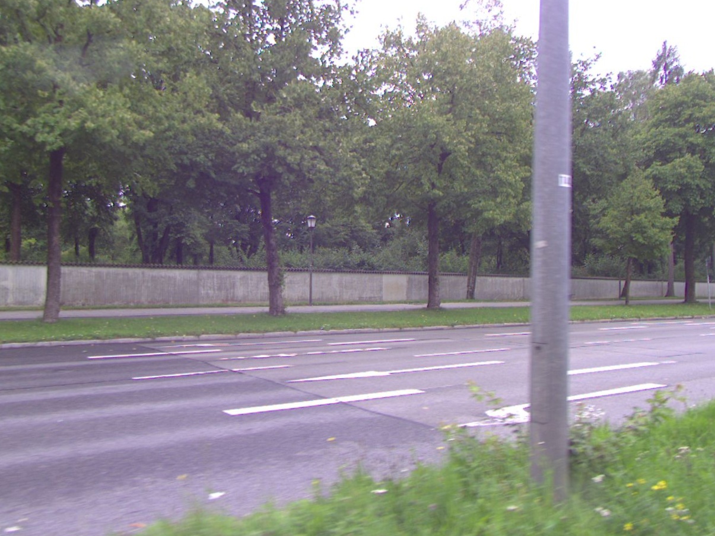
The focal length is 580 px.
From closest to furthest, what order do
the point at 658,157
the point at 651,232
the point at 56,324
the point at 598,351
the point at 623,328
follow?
the point at 598,351
the point at 56,324
the point at 623,328
the point at 651,232
the point at 658,157

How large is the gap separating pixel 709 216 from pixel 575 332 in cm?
2628

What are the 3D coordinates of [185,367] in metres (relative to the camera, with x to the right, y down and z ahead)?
(-2.83, 1.58, 9.31)

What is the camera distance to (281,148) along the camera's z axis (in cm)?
1566

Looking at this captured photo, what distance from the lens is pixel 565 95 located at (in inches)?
127

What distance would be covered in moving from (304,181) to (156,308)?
7.42 m

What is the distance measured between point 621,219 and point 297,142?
924 inches

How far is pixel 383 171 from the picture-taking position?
2413 centimetres

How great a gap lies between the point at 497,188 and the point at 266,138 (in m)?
10.5

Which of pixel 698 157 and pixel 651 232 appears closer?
pixel 651 232

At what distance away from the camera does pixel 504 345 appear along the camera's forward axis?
44.1 ft

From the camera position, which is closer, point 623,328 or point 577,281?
point 623,328

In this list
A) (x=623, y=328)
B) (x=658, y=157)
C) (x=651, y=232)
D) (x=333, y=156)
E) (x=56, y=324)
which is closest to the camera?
(x=56, y=324)

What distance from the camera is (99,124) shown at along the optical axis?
12.2 m

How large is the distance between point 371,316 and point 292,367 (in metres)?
10.8

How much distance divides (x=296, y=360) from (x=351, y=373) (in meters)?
1.64

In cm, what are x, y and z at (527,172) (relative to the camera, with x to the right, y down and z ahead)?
(706, -386, 2585)

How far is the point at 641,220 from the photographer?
34.3m

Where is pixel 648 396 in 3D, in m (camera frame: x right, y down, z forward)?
(3.53, 1.52, 7.74)

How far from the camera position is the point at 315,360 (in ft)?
34.5

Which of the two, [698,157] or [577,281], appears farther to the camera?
[577,281]

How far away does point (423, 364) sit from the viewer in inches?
406

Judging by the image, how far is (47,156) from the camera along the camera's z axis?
18398 millimetres
